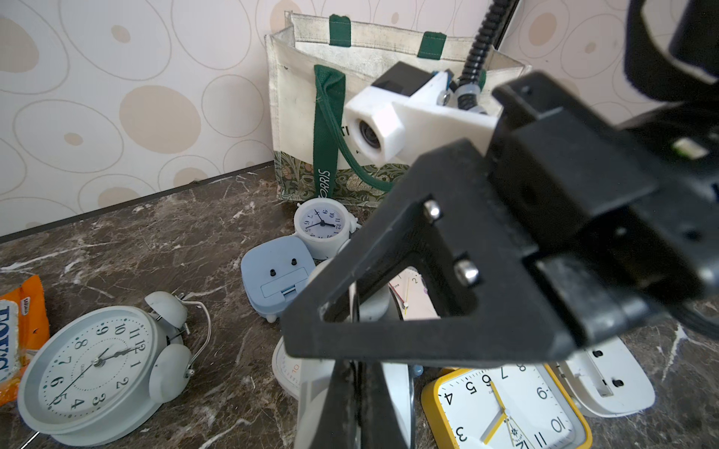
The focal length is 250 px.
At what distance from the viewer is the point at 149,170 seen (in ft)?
1.430

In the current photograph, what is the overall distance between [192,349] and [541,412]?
39.7 cm

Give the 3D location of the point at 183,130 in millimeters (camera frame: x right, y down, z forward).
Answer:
(-295, -150, 428)

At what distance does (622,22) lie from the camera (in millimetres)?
474

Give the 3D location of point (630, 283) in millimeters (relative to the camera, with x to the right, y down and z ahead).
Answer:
(61, 12, 56)

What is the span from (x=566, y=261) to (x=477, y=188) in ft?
0.092

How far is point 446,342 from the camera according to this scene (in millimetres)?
65

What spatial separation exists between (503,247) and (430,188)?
0.089 feet

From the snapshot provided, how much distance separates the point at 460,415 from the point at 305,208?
12.27 inches

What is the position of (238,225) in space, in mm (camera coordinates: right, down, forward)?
(-193, 2, 412)

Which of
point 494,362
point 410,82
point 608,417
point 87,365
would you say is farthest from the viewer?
point 608,417

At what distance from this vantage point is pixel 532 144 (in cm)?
6.3

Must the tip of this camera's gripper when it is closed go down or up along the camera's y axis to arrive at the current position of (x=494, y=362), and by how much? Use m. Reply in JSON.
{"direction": "up", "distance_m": 0.020}

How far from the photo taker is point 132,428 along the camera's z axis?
24.3 centimetres

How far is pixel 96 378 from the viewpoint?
0.777 feet

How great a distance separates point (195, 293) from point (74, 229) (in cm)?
22.6

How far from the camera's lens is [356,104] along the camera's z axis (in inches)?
5.28

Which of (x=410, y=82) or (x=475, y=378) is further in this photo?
(x=475, y=378)

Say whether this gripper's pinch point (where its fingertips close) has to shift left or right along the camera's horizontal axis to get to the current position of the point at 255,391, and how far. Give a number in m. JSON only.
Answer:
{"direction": "left", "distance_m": 0.112}

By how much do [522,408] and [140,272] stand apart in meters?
0.498

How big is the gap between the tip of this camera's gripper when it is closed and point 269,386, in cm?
24.2

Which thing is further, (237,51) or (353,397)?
(237,51)

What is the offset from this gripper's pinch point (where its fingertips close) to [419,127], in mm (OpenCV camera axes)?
(31, -94, 26)

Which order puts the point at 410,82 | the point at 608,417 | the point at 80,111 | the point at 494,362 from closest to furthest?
1. the point at 494,362
2. the point at 410,82
3. the point at 608,417
4. the point at 80,111

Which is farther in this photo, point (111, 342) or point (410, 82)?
point (111, 342)

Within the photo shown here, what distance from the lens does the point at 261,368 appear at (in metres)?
0.292

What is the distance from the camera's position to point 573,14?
0.527m
